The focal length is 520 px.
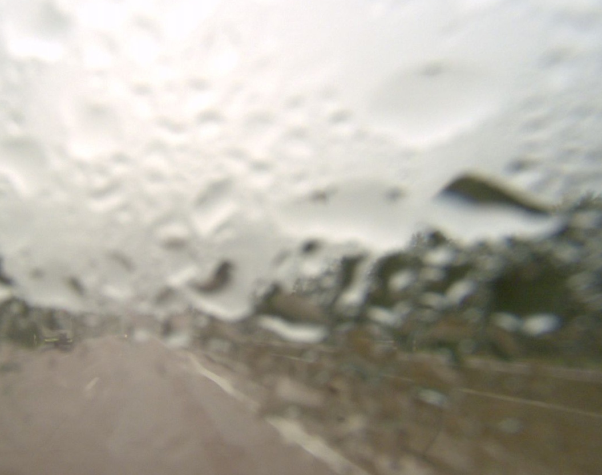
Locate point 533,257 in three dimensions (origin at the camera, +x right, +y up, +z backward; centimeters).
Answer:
(2388, -302, -6840)

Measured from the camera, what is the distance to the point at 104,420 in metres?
8.28

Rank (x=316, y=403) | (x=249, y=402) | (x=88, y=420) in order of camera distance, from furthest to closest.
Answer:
1. (x=249, y=402)
2. (x=316, y=403)
3. (x=88, y=420)

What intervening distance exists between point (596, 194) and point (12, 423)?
6962cm

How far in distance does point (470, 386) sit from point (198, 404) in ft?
16.3

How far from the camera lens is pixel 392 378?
11858mm

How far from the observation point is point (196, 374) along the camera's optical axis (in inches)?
672

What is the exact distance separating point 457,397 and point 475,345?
4251cm

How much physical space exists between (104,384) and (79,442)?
797cm

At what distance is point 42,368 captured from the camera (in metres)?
20.1

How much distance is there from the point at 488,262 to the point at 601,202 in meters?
17.9

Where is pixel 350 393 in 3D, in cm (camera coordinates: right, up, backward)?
(69, -242, -840)

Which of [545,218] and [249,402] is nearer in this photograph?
[249,402]

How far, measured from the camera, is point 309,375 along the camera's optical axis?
1042cm

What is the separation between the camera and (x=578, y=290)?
61.5 m

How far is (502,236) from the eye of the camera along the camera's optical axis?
8520cm

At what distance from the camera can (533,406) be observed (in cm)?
824

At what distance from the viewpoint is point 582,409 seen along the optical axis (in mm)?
7555

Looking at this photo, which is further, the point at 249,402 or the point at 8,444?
the point at 249,402

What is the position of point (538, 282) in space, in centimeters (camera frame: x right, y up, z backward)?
(2363, -555, -6566)

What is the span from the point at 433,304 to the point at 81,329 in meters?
59.4

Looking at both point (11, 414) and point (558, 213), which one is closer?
point (11, 414)

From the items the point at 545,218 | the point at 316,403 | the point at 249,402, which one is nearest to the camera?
the point at 316,403
